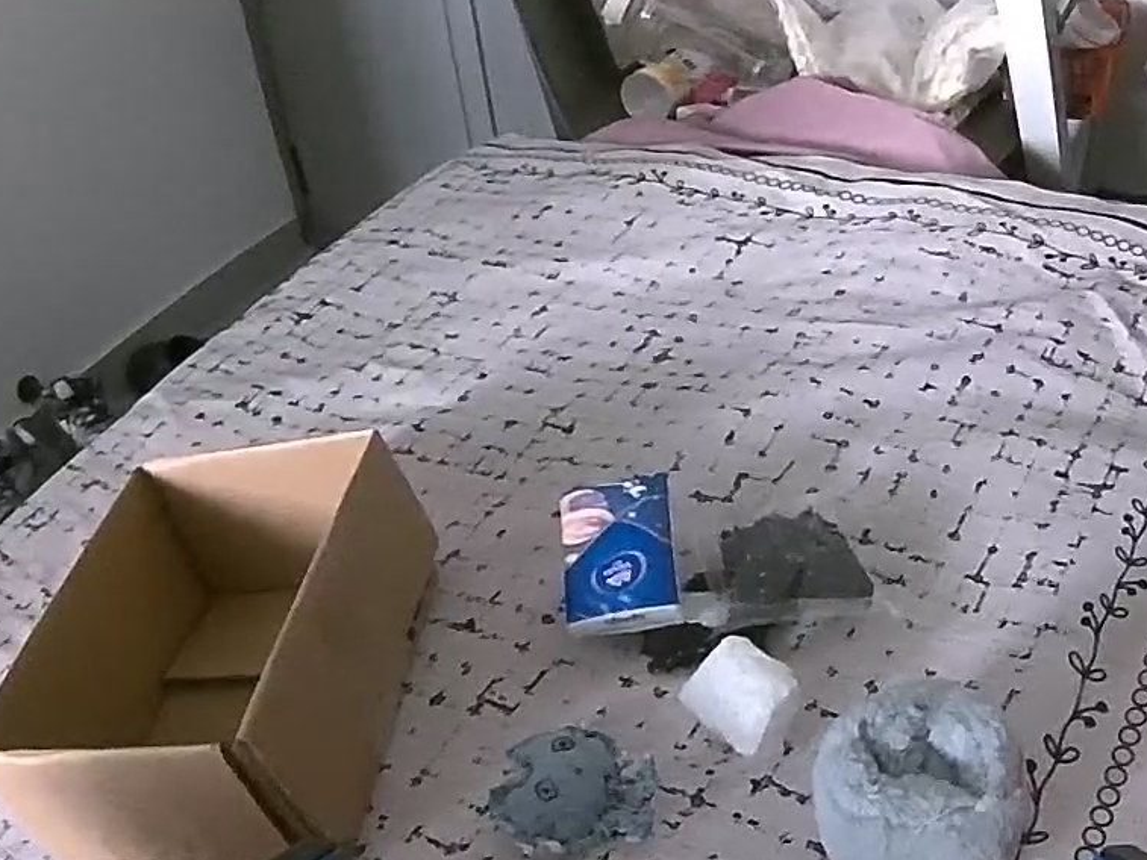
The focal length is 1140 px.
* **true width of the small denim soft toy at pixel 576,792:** 2.7 inches
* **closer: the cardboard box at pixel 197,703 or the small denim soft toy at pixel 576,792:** The small denim soft toy
